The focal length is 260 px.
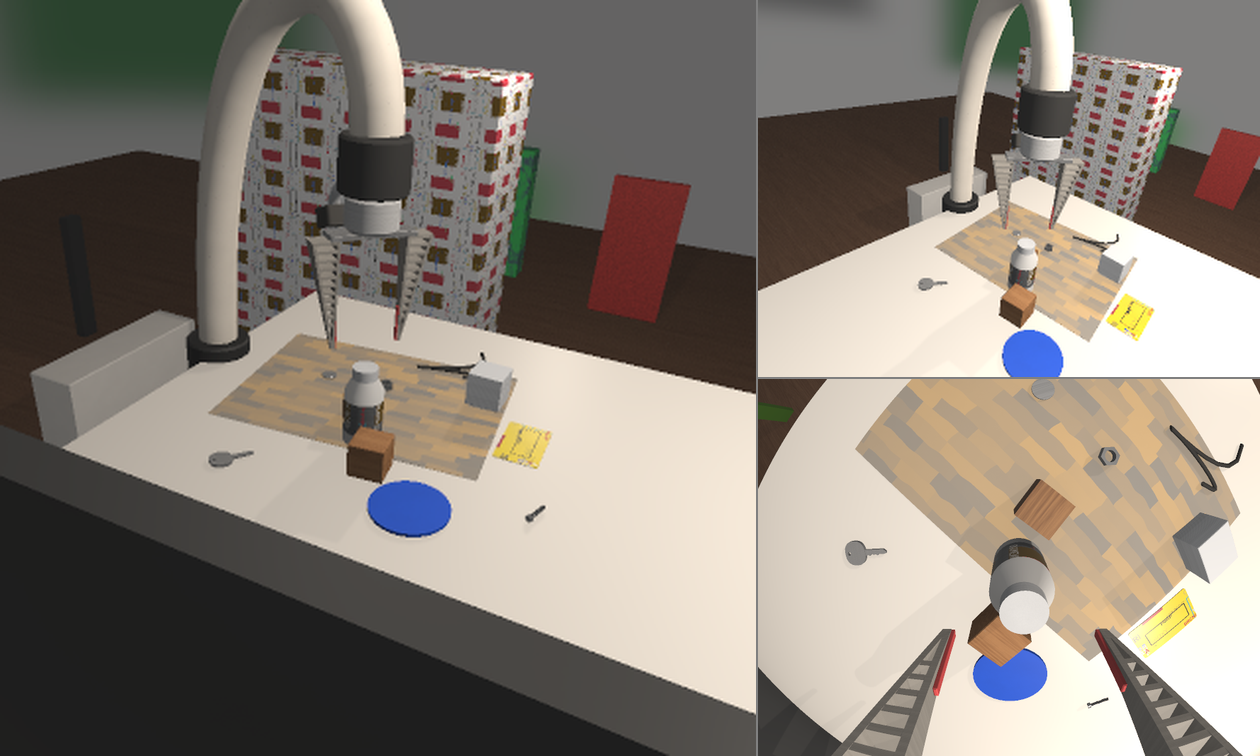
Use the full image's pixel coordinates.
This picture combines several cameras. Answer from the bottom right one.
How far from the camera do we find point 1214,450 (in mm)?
201

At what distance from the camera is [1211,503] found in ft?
0.725

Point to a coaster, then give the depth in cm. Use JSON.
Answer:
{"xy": [1011, 677], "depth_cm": 28.7}

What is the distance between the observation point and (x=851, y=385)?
0.596ft

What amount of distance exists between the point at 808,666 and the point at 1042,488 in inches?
16.04

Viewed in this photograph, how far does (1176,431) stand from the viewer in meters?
0.193

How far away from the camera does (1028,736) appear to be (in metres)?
0.336

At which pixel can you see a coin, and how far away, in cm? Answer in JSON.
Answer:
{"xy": [1043, 389], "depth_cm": 18.8}

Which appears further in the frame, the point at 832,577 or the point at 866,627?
the point at 866,627

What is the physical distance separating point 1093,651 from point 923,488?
9.75 inches

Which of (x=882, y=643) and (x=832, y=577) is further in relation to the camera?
(x=882, y=643)

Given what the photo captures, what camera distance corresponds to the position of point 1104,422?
19.9 cm

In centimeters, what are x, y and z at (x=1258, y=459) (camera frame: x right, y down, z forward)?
(30.7, -13.2, 19.9)

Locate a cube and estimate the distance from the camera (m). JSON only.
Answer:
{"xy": [1043, 509], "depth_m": 0.194}

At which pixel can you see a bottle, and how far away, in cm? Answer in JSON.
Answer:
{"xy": [1021, 586], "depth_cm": 15.5}

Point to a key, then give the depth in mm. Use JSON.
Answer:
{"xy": [860, 552], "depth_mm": 236}

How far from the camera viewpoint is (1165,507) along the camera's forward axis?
22.4 centimetres

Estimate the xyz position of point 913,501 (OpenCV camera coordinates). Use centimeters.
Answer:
(-8.7, -6.0, 22.4)

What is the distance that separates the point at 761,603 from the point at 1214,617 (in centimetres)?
63.9

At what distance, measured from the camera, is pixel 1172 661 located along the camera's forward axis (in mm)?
292

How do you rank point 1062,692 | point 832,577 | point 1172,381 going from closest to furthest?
point 1172,381 → point 832,577 → point 1062,692

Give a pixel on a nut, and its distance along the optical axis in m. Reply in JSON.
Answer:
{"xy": [1114, 453], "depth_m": 0.204}

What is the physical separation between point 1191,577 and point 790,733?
2.212ft
